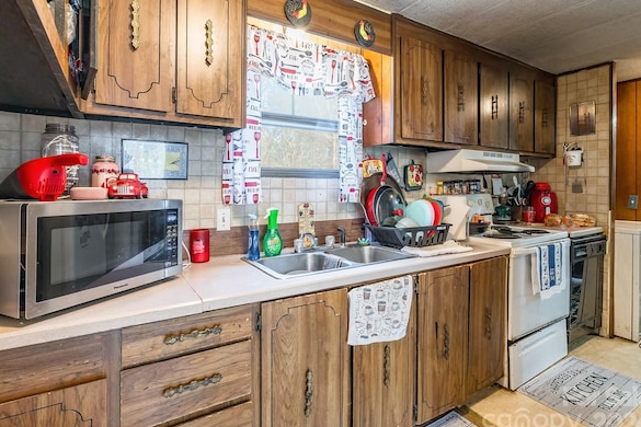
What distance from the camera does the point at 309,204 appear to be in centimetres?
208

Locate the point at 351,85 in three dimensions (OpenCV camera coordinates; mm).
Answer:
(186, -769, 2036)

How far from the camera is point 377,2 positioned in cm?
193

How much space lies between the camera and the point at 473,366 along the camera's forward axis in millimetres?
1911

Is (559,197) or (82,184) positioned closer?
(82,184)

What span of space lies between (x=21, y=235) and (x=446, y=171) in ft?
7.80

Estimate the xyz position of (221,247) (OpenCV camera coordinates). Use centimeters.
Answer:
(-52, 18, 180)

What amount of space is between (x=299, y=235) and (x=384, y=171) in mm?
746

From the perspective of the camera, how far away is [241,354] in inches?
46.4

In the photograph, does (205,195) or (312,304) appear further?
(205,195)

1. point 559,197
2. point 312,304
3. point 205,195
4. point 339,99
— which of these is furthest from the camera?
point 559,197

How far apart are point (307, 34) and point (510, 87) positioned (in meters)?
1.84

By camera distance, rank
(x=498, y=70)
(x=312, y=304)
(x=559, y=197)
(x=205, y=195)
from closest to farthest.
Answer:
(x=312, y=304)
(x=205, y=195)
(x=498, y=70)
(x=559, y=197)

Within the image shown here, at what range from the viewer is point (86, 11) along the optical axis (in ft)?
3.84

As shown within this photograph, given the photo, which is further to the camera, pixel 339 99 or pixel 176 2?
pixel 339 99

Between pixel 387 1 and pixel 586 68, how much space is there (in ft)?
7.36

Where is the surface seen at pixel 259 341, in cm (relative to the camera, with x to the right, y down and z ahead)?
(-22, 46, 122)

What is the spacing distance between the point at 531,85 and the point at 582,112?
0.53m

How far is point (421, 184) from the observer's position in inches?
100

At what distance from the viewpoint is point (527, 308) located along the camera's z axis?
2.18 meters

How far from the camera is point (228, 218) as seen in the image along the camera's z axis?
1.81 m

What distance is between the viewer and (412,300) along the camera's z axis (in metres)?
1.61

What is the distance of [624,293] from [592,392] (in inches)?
48.1
